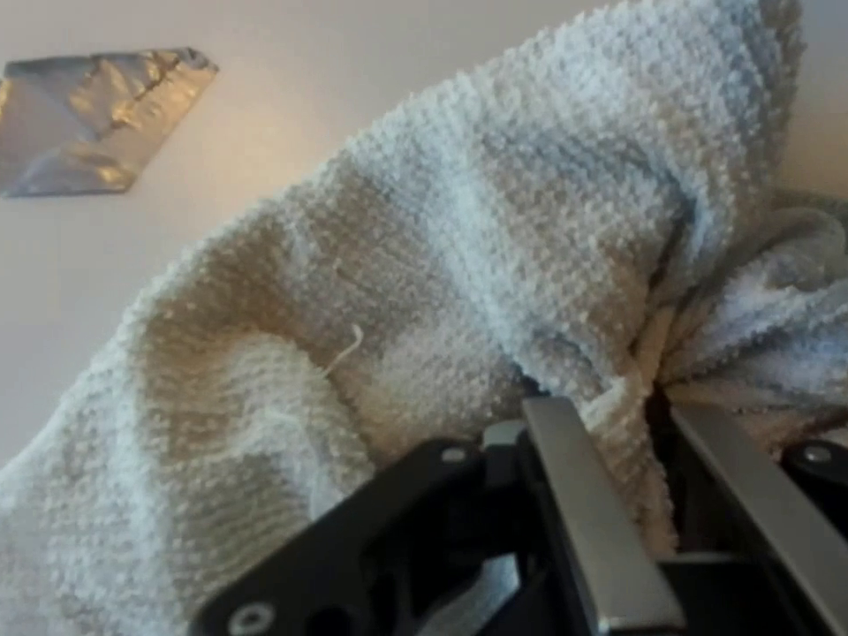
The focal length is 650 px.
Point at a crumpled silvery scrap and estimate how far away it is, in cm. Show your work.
Location: (82, 124)
Endpoints: (74, 56), (84, 194)
Size in the image = sqrt((84 - 74)^2 + (194 - 56)^2) = 138 px
Actual size ≈ 3.8 cm
Distance = focal length * actual size / size in the image = 650 * 3.8 / 138 = 17.9 cm
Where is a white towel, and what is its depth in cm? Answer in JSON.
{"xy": [435, 247], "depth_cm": 14.1}
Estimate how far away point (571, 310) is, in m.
0.12
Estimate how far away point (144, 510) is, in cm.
12.6
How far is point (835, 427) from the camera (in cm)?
13.5
